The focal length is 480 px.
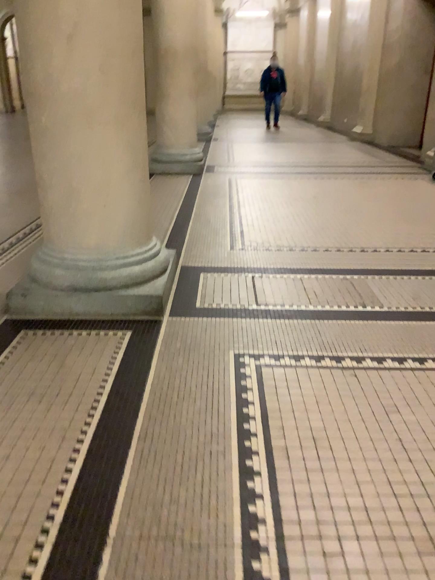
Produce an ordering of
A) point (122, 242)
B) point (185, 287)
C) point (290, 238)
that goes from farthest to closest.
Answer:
point (290, 238) → point (185, 287) → point (122, 242)

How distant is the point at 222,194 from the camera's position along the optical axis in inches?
184

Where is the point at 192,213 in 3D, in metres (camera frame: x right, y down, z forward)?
(-0.20, -0.60, 4.09)

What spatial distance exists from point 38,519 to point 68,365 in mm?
729

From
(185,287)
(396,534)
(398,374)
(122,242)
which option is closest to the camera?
(396,534)

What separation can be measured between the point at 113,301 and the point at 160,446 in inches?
36.6

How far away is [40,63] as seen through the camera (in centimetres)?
196

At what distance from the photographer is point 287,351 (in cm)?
196

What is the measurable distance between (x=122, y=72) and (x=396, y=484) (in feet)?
5.99

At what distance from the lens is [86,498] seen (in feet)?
4.08

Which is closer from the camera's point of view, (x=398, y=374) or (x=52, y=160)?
(x=398, y=374)

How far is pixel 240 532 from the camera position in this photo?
1.16 m

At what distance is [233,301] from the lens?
7.91 feet

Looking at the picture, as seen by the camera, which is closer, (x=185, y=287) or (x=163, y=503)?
(x=163, y=503)

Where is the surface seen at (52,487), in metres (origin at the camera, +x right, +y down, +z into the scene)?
(-0.44, 0.54, 1.28)

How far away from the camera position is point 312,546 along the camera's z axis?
3.74 ft

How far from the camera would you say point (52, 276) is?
7.40ft

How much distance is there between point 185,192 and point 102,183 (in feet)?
8.59

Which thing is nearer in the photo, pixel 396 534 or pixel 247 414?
pixel 396 534

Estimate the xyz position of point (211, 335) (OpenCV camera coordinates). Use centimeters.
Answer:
(-3, 22, 208)

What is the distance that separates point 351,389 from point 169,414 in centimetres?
65

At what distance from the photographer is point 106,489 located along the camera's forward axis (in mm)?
1273

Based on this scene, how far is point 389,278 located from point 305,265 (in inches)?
19.5
